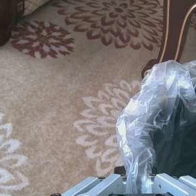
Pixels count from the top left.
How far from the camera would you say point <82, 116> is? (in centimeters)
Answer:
Depth: 72.8 centimeters.
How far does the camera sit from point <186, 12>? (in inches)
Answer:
Close to 27.3 inches.
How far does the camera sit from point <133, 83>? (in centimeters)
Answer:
Roughly 86.8 centimeters from the viewpoint.
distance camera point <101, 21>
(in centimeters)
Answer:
Somewhere near 109.4 centimeters.
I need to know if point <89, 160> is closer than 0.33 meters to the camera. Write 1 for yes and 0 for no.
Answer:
0
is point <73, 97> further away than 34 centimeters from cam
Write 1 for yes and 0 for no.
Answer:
1
